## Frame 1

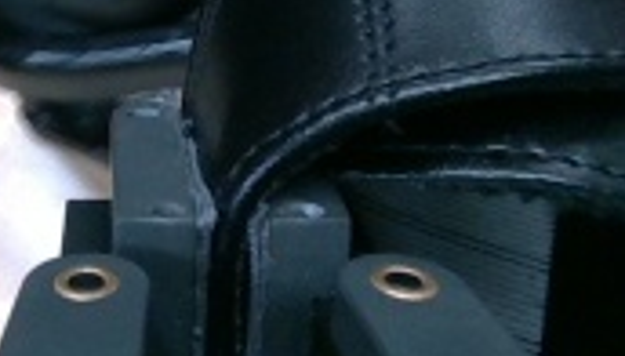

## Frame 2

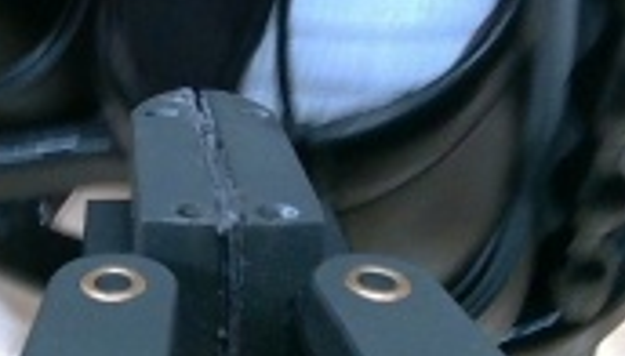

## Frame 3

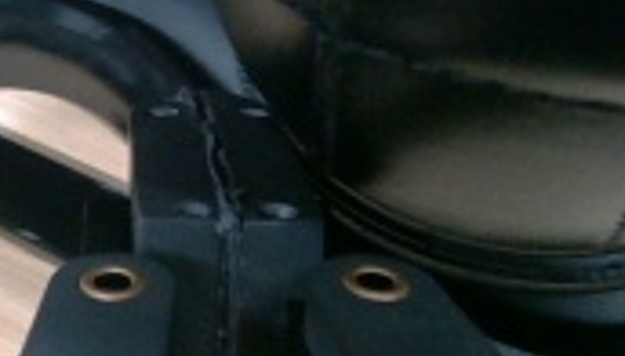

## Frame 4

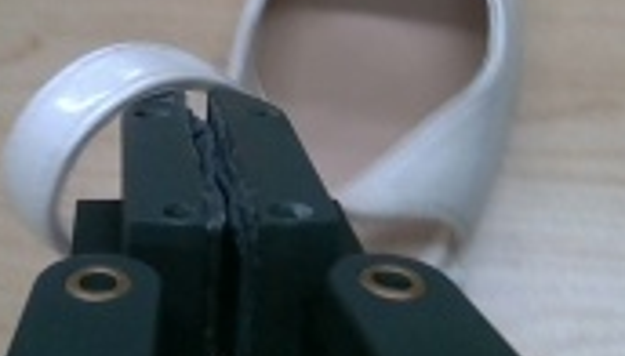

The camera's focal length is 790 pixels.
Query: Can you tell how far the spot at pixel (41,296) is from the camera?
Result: 0.068 metres
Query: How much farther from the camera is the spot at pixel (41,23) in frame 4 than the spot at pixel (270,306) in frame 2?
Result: 0.176 metres
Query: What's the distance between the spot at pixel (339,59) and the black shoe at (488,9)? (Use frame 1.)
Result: 0.016 metres
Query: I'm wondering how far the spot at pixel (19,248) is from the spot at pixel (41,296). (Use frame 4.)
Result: 0.178 metres
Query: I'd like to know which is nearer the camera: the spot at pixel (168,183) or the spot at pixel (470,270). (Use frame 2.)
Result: The spot at pixel (168,183)
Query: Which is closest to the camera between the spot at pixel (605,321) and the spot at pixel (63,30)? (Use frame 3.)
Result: The spot at pixel (605,321)
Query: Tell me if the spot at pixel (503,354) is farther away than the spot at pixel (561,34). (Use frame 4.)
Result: No
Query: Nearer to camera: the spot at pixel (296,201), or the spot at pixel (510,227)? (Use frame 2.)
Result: The spot at pixel (296,201)
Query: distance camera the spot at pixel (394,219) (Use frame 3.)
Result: 0.108 metres
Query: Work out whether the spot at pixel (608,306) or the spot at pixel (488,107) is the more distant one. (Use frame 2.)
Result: The spot at pixel (608,306)
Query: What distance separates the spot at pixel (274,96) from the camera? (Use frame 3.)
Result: 0.102 metres
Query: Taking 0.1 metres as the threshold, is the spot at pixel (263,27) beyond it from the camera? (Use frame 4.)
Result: Yes
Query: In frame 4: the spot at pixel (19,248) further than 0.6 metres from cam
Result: No
